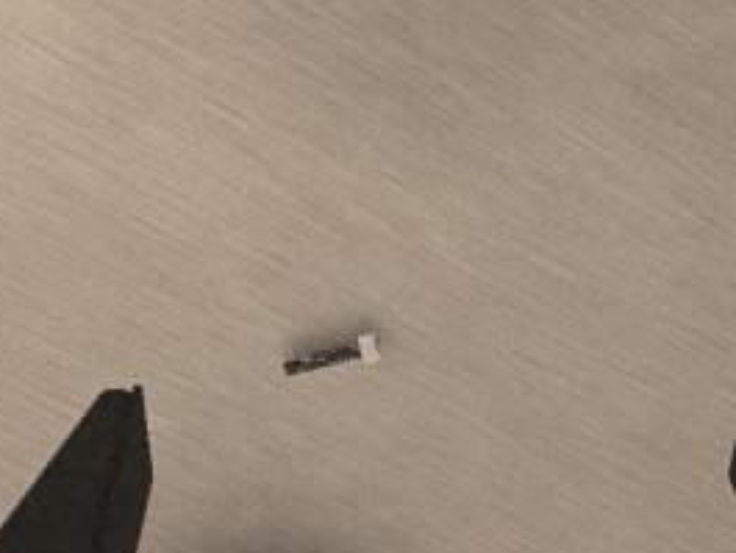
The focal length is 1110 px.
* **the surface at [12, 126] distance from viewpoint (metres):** 0.221
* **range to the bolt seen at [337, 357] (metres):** 0.250
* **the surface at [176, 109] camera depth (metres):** 0.219
